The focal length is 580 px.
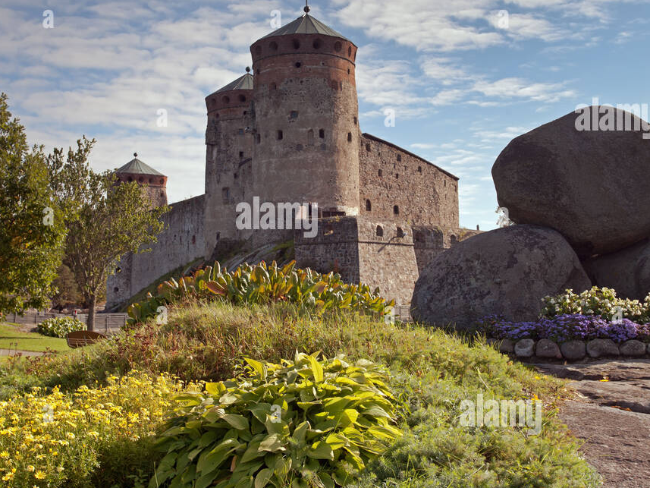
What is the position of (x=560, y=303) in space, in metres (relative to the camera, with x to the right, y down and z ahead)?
(5.04, 1.28, 13.07)

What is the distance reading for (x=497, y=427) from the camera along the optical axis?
4.81m

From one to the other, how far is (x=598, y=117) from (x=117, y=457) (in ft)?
48.0

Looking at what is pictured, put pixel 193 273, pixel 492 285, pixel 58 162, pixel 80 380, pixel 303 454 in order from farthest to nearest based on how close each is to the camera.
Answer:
1. pixel 58 162
2. pixel 492 285
3. pixel 193 273
4. pixel 80 380
5. pixel 303 454

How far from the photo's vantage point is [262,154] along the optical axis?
37.2 m

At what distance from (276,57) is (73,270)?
18267 millimetres

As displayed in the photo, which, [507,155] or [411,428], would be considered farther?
[507,155]

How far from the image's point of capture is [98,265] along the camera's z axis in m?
27.2

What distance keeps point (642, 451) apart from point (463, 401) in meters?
1.55

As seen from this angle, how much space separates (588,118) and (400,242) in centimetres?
1714

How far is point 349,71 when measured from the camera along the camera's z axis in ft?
125

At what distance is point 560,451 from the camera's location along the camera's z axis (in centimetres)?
450

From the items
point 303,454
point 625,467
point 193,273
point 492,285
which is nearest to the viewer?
point 303,454

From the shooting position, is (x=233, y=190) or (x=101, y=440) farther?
(x=233, y=190)

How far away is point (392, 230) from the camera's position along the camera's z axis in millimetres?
31512

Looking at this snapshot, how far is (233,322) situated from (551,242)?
974 centimetres

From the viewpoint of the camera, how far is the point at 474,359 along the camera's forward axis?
7.53m

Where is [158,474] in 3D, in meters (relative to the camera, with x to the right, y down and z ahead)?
(-1.25, 1.74, 4.30)

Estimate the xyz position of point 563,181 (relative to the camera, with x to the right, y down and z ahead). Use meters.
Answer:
(5.91, -1.55, 15.14)

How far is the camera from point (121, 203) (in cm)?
2690

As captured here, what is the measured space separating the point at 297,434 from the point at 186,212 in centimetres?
4915

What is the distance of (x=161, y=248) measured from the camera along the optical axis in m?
54.0

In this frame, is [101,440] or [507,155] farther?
[507,155]
